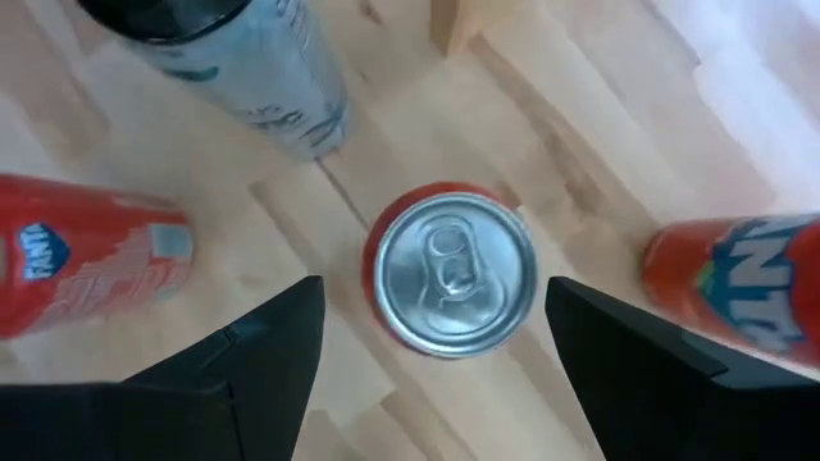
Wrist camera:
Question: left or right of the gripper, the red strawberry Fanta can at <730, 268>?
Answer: Right

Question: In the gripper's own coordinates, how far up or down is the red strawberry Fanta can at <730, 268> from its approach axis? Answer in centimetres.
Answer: Down 2.6 centimetres

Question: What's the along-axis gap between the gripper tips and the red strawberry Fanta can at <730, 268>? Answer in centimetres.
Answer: 7.0 centimetres

